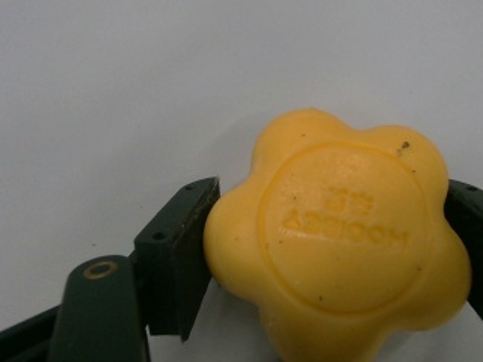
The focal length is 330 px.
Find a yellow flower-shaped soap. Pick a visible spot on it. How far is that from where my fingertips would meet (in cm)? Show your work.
Where the fingertips would meet: pixel (319, 202), depth ≈ 11.4 cm
Yellow flower-shaped soap: pixel (338, 239), depth ≈ 6.3 cm
Forward = object depth - fingertip depth = 6.3 - 11.4 = -5.1 cm
Right of the fingertips ≈ 0.0 cm
Down from the fingertips ≈ 0.4 cm
Distance = √(forward² + right² + down²) = √((-5.1)² + 0.0² + 0.4²) = 5.1 cm
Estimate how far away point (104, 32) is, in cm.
12.6
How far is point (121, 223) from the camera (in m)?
0.106
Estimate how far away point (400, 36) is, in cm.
12.8
